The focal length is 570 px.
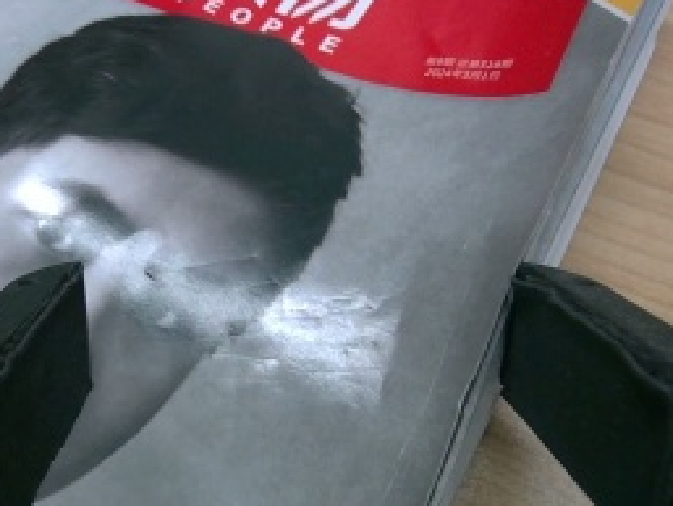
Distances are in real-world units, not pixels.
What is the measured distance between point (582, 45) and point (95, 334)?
5.40 inches

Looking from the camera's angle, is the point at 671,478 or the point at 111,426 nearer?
the point at 671,478

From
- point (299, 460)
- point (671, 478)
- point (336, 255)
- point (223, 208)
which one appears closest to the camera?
point (671, 478)

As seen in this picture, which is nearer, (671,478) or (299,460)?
(671,478)

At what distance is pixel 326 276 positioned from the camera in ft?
0.355

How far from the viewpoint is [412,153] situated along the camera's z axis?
137mm

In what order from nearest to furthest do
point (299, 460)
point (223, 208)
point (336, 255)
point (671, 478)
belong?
point (671, 478), point (299, 460), point (336, 255), point (223, 208)

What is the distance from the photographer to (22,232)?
11.9 centimetres

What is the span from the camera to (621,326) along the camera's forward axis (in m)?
0.076

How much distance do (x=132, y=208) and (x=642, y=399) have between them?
0.107 m

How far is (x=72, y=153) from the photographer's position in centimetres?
13.8

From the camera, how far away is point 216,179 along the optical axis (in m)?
0.136

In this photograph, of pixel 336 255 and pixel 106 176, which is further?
pixel 106 176

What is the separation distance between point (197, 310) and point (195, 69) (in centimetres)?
8.1

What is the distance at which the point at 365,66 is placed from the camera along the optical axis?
15.4cm

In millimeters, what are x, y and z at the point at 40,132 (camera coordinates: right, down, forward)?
(-79, -32, 141)

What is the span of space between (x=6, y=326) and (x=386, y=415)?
0.071m

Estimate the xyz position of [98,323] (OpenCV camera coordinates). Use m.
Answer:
(-0.048, 0.014, 0.109)

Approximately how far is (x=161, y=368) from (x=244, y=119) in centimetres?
7.4

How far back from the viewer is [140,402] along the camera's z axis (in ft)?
0.304

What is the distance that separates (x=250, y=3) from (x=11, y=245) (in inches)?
3.88

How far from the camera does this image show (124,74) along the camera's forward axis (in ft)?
0.497

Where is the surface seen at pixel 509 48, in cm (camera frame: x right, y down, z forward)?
(4.4, -5.3, 15.5)
